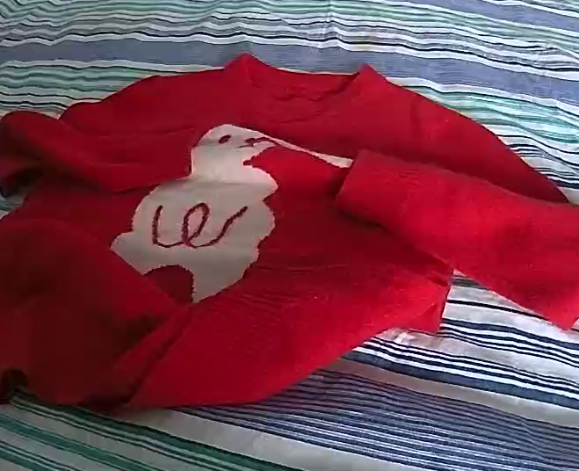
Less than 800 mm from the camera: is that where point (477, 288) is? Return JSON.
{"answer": true}
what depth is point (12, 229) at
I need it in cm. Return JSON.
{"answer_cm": 40.3}
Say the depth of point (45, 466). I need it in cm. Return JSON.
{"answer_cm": 29.4}
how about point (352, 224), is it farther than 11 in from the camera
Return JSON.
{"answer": true}
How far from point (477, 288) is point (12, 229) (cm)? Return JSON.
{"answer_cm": 35.6}
